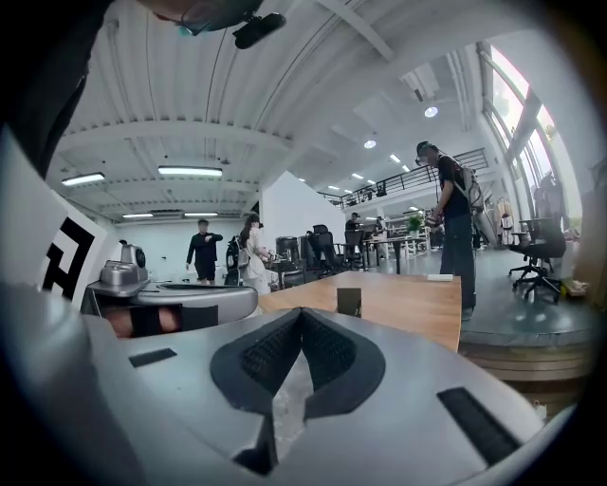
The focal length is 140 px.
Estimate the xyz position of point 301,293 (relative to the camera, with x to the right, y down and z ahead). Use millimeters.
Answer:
(-22, 356, 902)

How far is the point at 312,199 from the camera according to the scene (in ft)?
15.794

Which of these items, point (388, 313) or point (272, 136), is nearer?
point (388, 313)

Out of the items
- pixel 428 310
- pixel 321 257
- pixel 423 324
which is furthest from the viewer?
pixel 321 257

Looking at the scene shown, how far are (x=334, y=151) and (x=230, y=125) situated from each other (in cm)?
548.9

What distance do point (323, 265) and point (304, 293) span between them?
1802 millimetres

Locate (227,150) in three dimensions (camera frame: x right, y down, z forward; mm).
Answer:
(-1359, -1565, 2098)

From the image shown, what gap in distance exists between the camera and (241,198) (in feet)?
14.931

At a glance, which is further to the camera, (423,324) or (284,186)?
(284,186)

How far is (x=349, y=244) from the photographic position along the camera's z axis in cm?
272.6

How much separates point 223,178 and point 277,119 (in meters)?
2.142

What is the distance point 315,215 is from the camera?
4796mm

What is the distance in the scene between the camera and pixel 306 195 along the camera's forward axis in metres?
4.635

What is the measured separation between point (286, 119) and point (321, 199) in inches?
141.40

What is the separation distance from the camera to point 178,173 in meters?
1.884

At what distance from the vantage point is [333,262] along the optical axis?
2530mm

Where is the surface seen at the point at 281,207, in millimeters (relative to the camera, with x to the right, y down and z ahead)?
(-640, -882, 3842)

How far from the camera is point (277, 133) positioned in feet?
6.320

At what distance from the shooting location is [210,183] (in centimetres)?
303.8

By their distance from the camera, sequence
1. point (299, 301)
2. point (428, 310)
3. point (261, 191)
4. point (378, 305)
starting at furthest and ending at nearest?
point (261, 191) → point (299, 301) → point (378, 305) → point (428, 310)

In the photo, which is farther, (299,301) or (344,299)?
(299,301)

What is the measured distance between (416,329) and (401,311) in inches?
5.55

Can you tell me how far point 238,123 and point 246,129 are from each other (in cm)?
14.1
